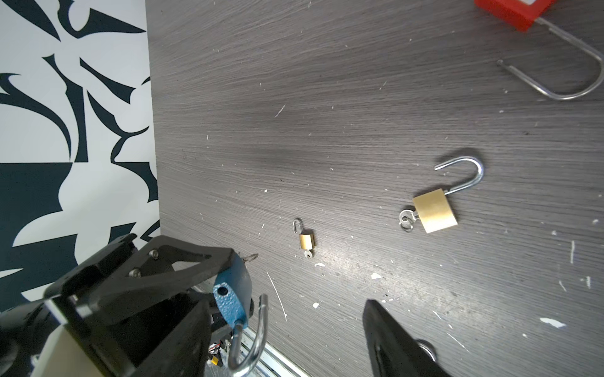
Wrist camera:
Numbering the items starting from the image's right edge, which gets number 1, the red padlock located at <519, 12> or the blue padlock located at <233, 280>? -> The red padlock
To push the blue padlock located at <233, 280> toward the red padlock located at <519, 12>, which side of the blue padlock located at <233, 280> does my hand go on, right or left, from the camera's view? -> Left
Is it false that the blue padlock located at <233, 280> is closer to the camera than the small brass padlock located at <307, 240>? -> No
